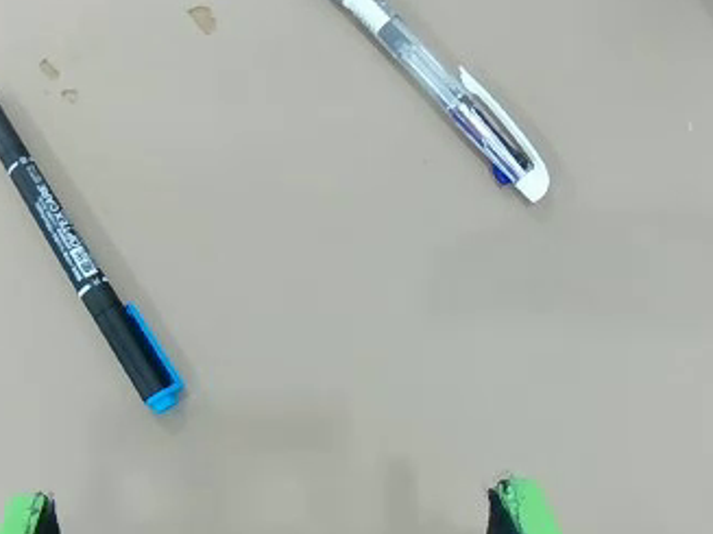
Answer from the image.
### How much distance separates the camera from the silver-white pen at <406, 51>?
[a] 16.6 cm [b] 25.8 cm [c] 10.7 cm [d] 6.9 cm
b

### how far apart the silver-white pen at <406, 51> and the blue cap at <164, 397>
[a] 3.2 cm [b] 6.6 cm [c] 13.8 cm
c

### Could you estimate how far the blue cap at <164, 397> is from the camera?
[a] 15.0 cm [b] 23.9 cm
b

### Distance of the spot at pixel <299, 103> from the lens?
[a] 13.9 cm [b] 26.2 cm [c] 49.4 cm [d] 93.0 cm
b

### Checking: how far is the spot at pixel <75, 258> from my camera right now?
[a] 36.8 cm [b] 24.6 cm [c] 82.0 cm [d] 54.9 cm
b

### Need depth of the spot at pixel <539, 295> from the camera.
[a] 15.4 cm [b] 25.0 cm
b

